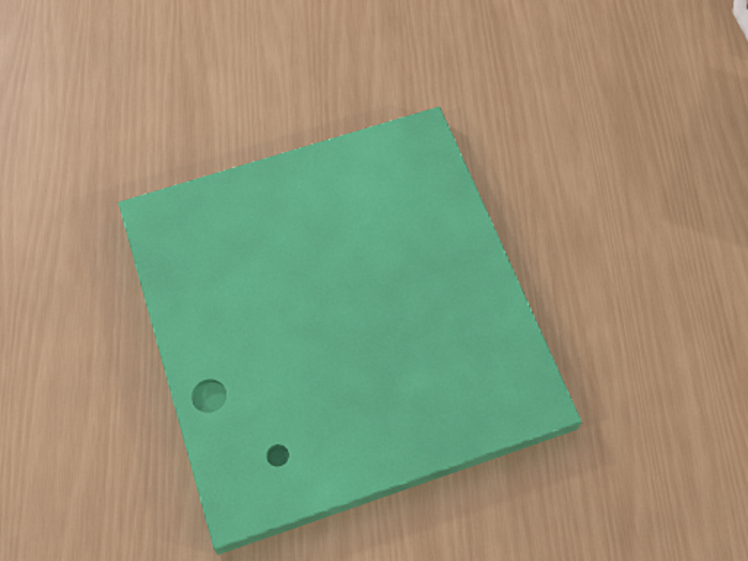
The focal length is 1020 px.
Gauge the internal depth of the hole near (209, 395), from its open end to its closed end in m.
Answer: Approx. 0.004 meters
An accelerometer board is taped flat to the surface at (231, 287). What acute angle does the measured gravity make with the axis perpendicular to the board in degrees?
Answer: Approx. 0 degrees
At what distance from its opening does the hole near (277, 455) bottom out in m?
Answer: Approx. 0.006 meters
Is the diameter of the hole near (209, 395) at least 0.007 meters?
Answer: Yes
